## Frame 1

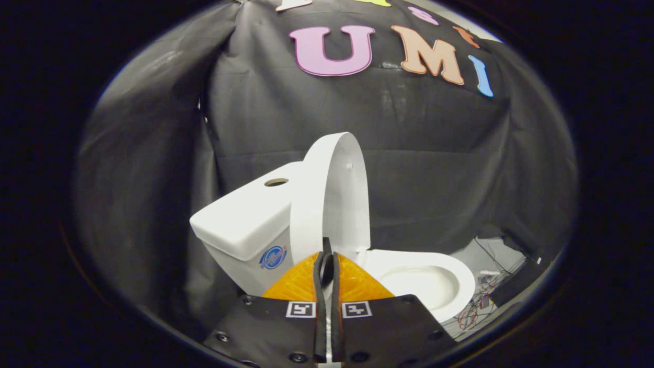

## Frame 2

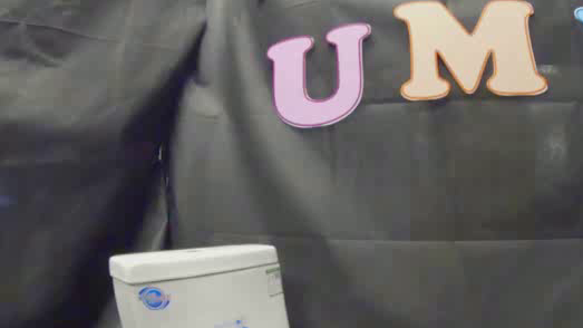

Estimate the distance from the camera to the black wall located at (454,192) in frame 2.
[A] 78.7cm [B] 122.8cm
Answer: A
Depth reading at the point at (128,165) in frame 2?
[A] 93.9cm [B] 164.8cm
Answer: A
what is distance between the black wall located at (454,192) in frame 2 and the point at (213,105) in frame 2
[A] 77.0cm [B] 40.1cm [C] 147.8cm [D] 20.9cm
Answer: A
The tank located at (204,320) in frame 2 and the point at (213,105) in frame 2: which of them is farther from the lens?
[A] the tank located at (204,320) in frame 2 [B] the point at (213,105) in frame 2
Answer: B
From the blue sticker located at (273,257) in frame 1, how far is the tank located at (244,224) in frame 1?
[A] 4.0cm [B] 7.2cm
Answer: B
